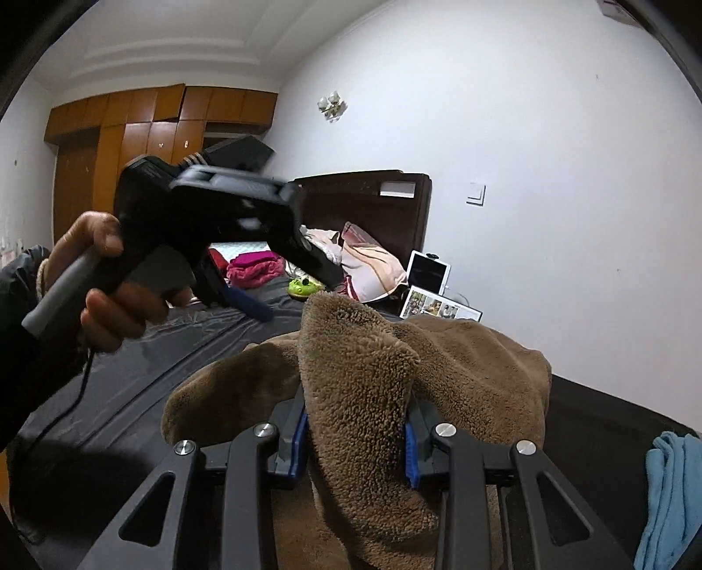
**Looking from the camera, how much further away is the surface at (338, 140) than the surface at (385, 350) (centimetres)? Just the number.**
157.1

**does the camera sit more than 56 centimeters from the surface at (545, 211)
Return a boolean.**
true

**what depth is the surface at (275, 464) at
Answer in centimetres. Just the number.**
6.7

**Between the surface at (545, 211) and the surface at (338, 140), what's the distance (centimetres)? Just the number.**
149.7

**In this picture, how far from the camera is the surface at (210, 141) (centimetres)? Just the number.**
266.4

**Now find how far the surface at (210, 141) is from the surface at (385, 350). Answer in centimetres. Just the number.**
388.0

**how far is the surface at (442, 278) from the surface at (350, 373) in real life
Answer in centimetres. Just the number.**
91.9

**Is it more than 20 centimeters from the camera to the surface at (350, 373)? Return a boolean.**
false

